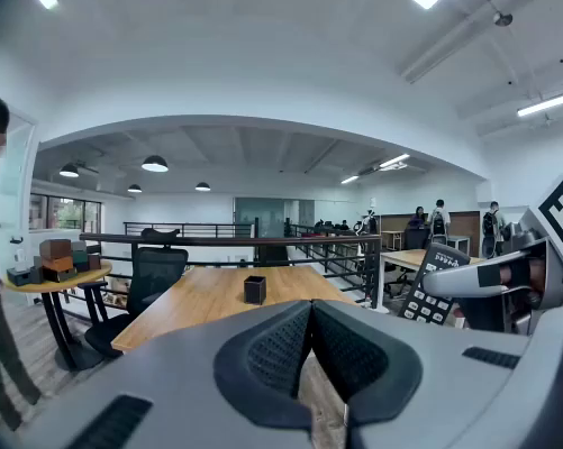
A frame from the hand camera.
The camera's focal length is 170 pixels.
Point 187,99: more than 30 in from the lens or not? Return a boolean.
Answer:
True
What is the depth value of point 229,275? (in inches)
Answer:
57.3 in.
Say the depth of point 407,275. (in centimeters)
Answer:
287.3 cm.
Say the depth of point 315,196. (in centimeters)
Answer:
705.7 cm.
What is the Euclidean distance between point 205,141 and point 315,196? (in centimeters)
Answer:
465.4 cm.
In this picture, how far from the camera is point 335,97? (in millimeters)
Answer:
1828 mm.
